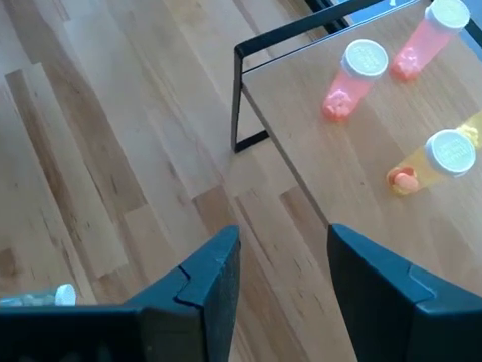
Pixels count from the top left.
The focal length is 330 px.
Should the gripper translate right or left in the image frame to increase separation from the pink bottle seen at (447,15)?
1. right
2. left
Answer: 2.
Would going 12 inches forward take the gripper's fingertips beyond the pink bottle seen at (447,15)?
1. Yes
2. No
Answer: 1.
